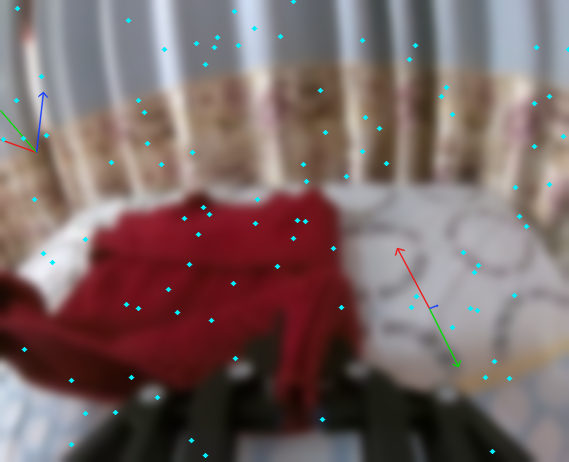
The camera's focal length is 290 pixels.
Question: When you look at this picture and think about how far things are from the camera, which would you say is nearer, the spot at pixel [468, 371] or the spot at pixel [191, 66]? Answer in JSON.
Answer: {"estimate": "spot at pixel [468, 371]"}

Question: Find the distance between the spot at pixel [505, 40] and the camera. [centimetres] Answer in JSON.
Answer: {"estimate_cm": 37.8}

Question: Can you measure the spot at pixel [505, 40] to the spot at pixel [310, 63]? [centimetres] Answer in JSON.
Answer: {"estimate_cm": 46.9}

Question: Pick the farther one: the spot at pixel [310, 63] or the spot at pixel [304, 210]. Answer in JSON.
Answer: {"estimate": "spot at pixel [310, 63]"}

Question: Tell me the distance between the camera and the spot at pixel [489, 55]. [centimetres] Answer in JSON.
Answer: {"estimate_cm": 45.3}

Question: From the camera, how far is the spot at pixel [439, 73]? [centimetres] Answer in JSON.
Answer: {"estimate_cm": 50.3}

